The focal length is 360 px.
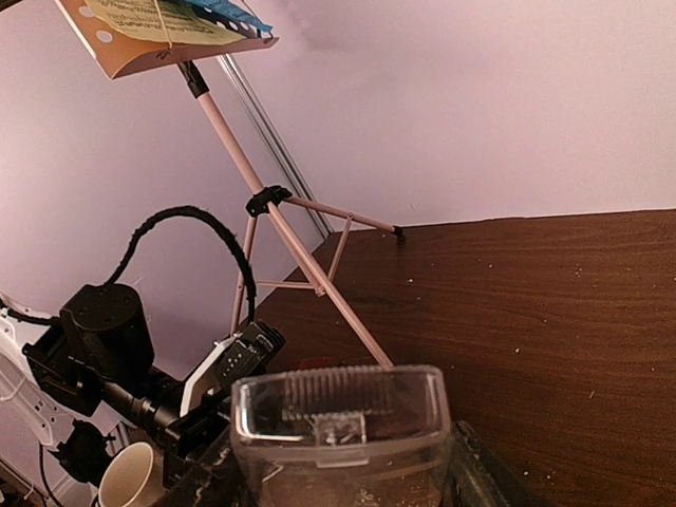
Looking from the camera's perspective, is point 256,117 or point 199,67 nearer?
point 199,67

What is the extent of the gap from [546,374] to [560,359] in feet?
0.076

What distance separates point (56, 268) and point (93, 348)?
0.522 metres

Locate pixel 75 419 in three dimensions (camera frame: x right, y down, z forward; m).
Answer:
(-0.405, 0.256, 0.398)

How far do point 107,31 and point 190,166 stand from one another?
51.5cm

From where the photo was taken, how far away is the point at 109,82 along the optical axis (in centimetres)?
61.4

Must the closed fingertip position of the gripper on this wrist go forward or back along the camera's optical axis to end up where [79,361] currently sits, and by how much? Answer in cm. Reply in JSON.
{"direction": "forward", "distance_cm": 14.2}

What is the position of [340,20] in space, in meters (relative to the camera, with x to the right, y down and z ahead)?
(-0.004, -0.428, 0.574)

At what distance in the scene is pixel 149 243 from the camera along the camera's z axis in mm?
697

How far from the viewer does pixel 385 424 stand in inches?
2.54

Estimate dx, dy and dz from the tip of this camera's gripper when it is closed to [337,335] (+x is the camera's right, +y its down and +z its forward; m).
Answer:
(-0.010, 0.080, 0.474)

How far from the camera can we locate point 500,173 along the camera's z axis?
574mm

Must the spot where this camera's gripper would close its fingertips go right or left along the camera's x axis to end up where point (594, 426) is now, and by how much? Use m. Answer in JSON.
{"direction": "right", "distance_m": 0.227}

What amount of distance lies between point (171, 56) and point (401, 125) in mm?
441

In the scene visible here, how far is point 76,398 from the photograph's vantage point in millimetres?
233

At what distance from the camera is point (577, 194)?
49.4 centimetres

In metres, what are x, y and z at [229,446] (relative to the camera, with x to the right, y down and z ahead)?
(-0.027, 0.047, 0.076)

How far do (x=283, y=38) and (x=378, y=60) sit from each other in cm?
24.4

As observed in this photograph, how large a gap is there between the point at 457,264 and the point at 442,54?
346 millimetres

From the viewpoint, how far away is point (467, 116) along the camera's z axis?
54.9cm

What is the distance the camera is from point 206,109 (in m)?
0.465

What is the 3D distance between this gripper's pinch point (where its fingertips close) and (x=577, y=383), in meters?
0.316

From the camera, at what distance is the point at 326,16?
585 millimetres

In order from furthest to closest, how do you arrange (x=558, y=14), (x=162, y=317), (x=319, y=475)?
(x=162, y=317) → (x=558, y=14) → (x=319, y=475)

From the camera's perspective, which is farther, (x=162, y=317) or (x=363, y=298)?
(x=162, y=317)

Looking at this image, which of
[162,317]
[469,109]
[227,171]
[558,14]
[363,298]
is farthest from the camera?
[227,171]

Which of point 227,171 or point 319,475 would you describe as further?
point 227,171
